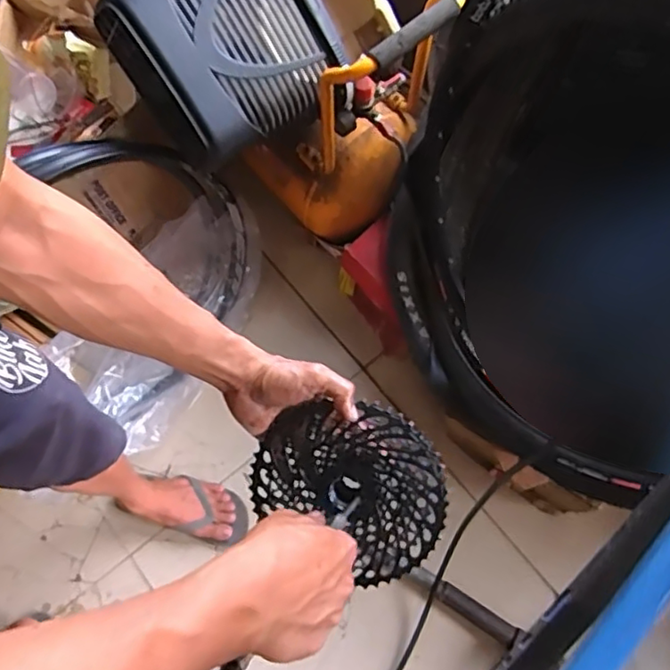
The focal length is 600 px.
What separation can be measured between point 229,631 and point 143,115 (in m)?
0.788

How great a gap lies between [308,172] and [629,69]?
535mm

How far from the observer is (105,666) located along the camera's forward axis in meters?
0.307

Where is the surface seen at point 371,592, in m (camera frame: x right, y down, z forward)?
(0.071, 0.506, 1.173)

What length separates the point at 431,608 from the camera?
114.1 centimetres

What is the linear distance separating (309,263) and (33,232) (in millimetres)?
975

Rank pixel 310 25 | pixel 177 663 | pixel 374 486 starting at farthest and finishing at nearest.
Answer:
1. pixel 310 25
2. pixel 374 486
3. pixel 177 663

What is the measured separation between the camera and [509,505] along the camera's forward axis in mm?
1200

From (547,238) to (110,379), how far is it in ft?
2.732

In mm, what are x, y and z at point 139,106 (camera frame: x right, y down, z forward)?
(-297, -347, 903)

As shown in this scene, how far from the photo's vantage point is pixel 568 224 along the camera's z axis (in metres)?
0.990

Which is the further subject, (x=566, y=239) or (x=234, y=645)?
(x=566, y=239)

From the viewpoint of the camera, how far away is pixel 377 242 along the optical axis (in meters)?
1.187

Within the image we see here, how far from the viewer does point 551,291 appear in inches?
41.22

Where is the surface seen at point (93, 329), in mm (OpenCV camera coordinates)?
(-187, -4, 460)

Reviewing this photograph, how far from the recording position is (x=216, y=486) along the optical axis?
3.944 feet

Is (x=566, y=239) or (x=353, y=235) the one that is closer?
(x=566, y=239)

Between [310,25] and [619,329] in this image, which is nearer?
[310,25]

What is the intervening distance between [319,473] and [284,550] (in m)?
0.216

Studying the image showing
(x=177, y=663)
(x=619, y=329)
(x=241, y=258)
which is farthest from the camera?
(x=241, y=258)

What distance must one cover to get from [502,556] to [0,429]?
0.930 metres

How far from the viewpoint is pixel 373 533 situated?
1.965 feet

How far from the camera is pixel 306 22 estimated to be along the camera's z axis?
0.833m
